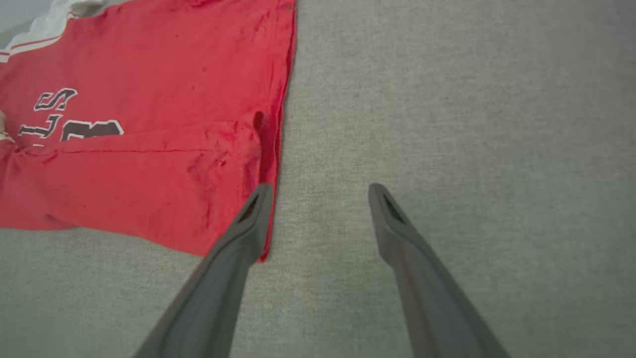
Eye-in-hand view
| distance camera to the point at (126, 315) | 165 mm. |
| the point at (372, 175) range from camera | 150 mm. |
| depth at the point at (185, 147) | 177 mm. |
